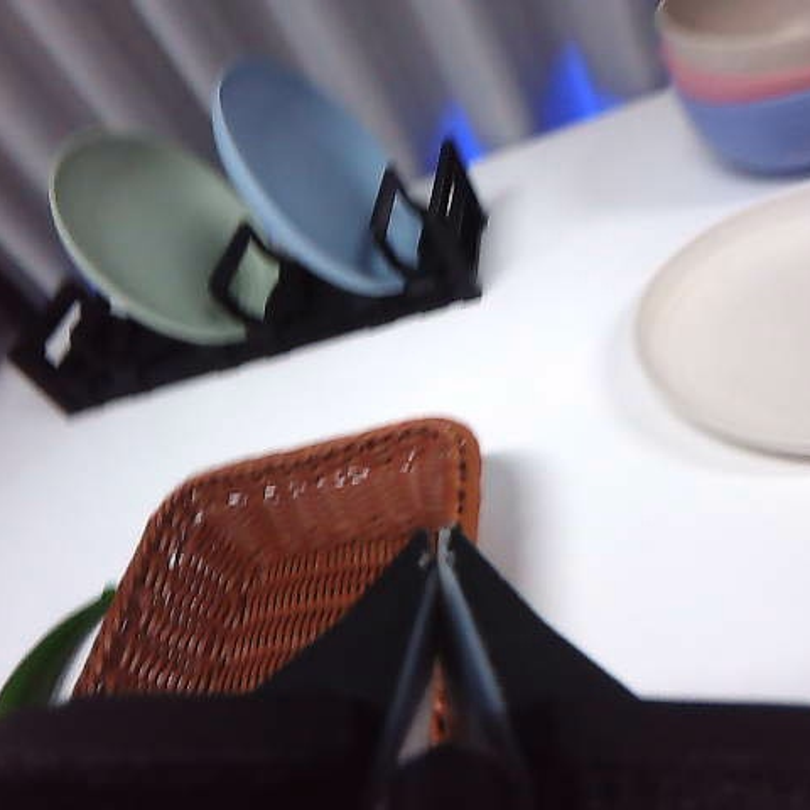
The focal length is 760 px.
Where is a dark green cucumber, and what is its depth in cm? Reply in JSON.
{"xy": [32, 682], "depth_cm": 45.4}
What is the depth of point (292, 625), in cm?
40.6
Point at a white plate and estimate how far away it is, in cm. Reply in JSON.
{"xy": [802, 329], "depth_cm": 40.7}
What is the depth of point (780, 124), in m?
0.455
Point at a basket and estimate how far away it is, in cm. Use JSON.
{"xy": [262, 549], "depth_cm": 44.2}
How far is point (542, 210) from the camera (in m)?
0.618
